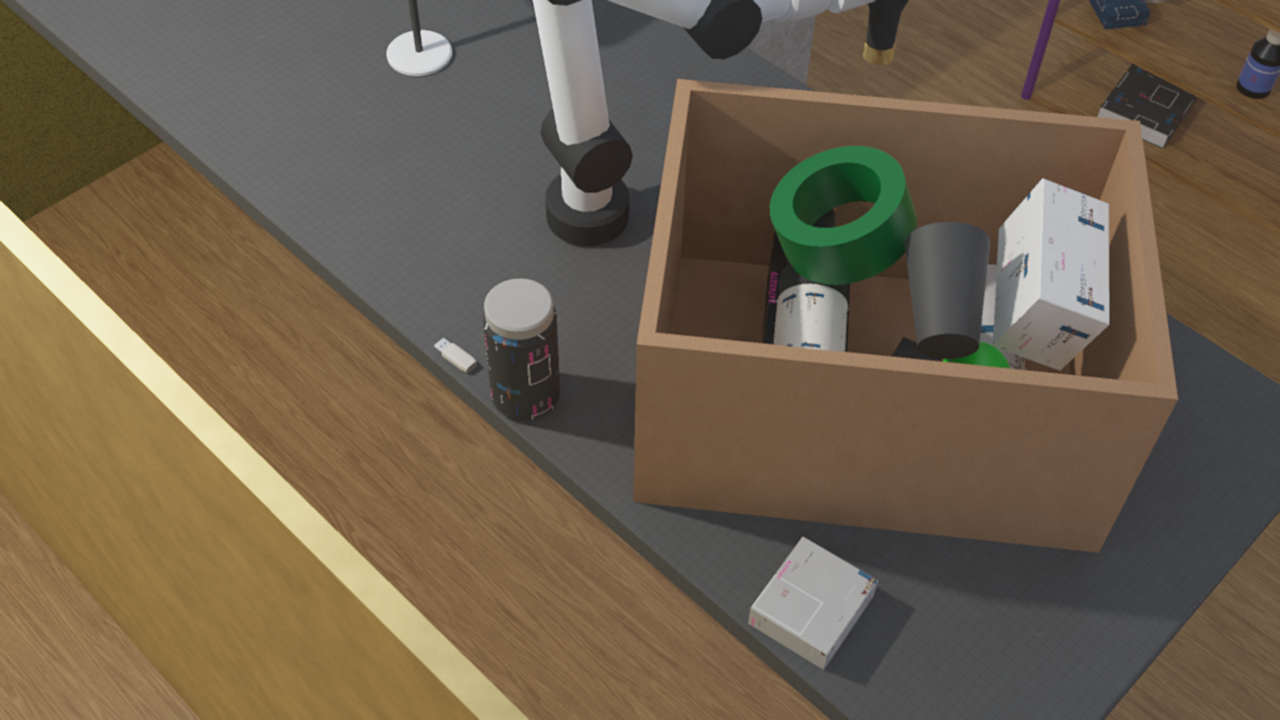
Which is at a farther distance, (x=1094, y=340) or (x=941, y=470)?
(x=1094, y=340)

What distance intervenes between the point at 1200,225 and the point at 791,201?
1646 millimetres

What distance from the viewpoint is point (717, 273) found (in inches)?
56.09

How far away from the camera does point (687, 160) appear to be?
1.333 metres

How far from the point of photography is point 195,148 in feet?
5.003

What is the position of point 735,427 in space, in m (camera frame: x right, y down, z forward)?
(0.076, 0.054, 1.160)

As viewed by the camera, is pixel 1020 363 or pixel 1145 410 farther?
pixel 1020 363

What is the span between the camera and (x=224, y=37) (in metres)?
1.635

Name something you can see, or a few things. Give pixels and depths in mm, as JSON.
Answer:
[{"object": "box", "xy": [812, 602], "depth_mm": 1175}]

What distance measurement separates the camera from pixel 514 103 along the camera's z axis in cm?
157.5

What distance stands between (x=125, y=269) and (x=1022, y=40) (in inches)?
69.97

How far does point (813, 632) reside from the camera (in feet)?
3.801

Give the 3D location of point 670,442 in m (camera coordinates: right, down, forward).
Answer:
(0.025, 0.067, 1.187)

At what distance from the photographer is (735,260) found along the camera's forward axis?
56.36 inches

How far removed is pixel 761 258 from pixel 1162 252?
4.616ft

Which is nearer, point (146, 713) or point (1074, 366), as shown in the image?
point (1074, 366)

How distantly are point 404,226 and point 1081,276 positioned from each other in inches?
26.21

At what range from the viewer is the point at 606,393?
1336 millimetres
